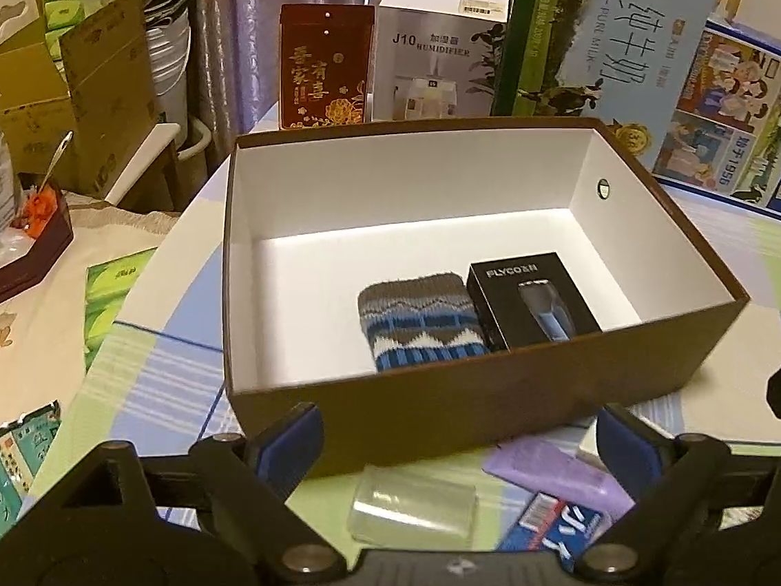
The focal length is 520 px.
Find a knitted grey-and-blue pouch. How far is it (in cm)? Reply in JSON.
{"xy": [423, 325], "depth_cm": 38.4}
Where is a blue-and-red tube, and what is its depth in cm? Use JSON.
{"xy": [554, 521], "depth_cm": 28.3}
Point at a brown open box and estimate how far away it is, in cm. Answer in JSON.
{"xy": [474, 407], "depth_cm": 29.9}
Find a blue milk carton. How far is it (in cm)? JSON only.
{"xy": [771, 118], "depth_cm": 52.4}
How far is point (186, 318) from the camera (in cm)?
38.8
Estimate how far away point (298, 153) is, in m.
0.404
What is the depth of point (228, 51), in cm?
133.8
